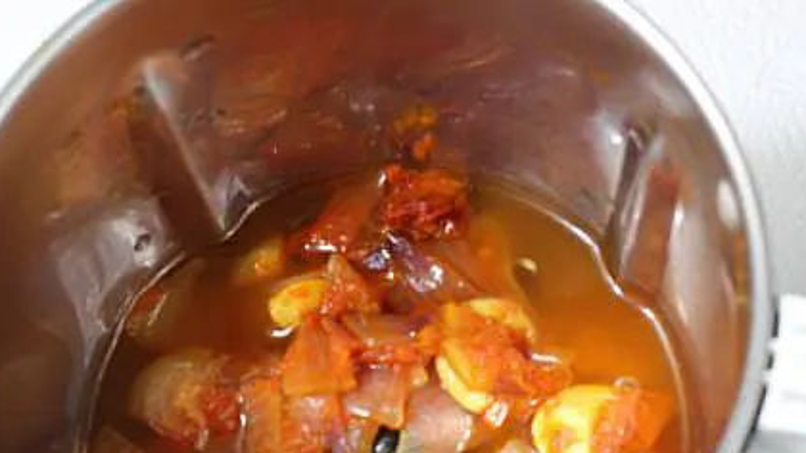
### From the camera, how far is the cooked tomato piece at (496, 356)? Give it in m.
Around 0.359 m

